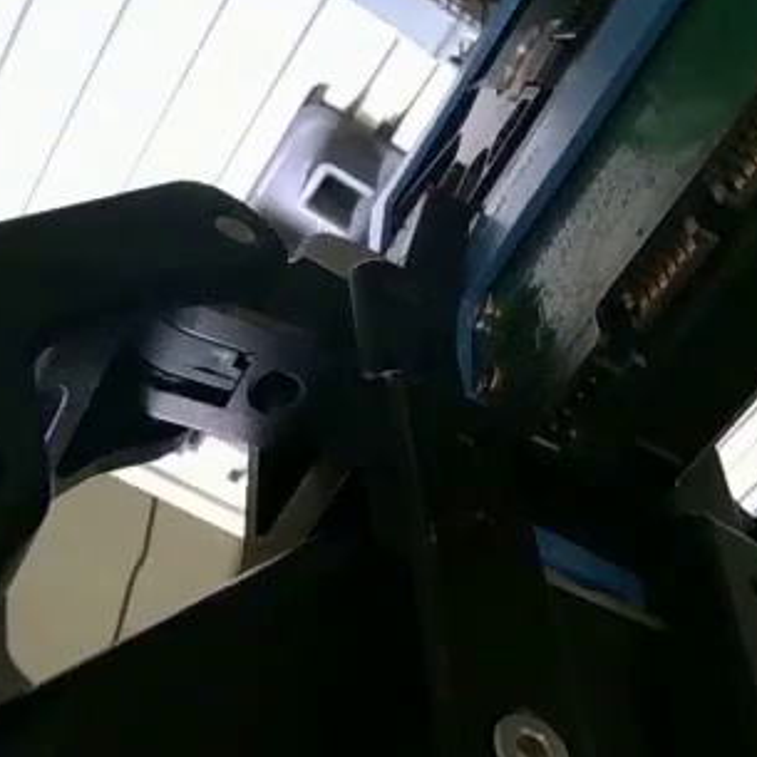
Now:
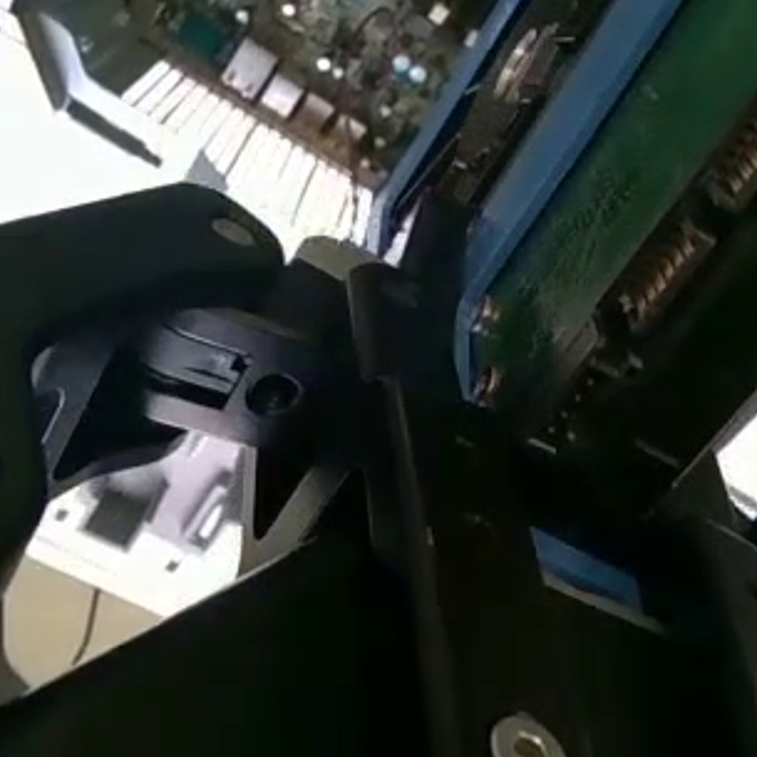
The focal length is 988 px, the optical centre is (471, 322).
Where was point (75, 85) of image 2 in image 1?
out of view
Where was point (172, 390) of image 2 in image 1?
on the gripper
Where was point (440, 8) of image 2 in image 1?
out of view
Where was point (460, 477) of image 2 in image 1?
on the gripper
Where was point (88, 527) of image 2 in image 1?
hidden
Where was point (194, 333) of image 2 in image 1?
moved
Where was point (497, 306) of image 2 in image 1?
moved
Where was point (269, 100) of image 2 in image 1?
out of view
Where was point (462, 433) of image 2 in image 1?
on the gripper
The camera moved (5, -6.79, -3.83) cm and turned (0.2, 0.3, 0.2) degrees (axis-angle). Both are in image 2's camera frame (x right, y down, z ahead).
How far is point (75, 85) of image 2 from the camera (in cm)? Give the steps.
In image 1: out of view, so can't triangulate
Estimated depth ≈ 34.7 cm
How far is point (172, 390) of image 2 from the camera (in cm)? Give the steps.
In image 1: it moves with the camera, so can't triangulate
Estimated depth ≈ 10.6 cm
